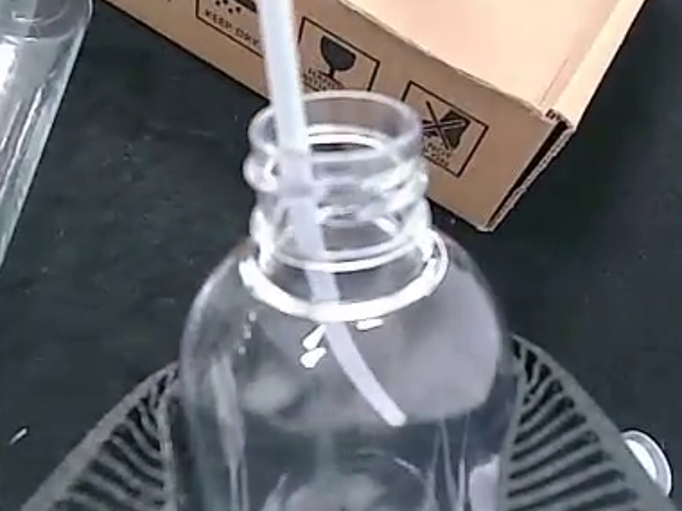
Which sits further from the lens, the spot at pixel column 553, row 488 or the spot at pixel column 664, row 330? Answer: The spot at pixel column 664, row 330
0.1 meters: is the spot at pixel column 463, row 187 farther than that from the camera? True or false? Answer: True
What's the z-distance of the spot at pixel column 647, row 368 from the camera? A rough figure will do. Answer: Around 0.22 meters
